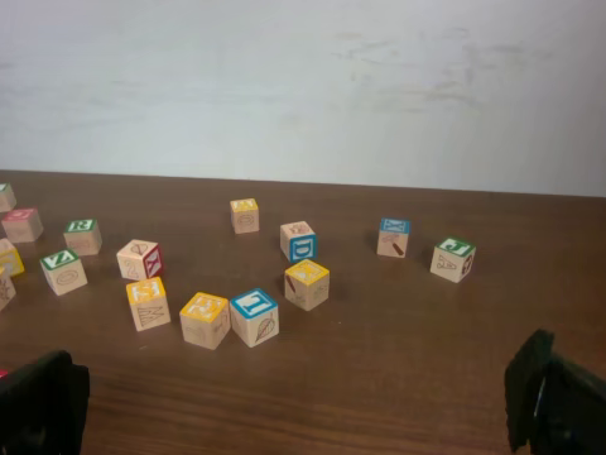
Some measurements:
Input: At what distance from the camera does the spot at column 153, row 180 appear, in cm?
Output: 64.9 centimetres
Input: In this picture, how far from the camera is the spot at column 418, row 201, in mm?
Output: 581 millimetres
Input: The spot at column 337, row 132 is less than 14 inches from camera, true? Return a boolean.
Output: False
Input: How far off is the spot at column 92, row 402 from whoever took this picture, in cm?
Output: 28.3 centimetres
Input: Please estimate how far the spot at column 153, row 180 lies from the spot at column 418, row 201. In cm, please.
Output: 41.0 centimetres
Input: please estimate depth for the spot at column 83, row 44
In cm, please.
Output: 57.5 centimetres
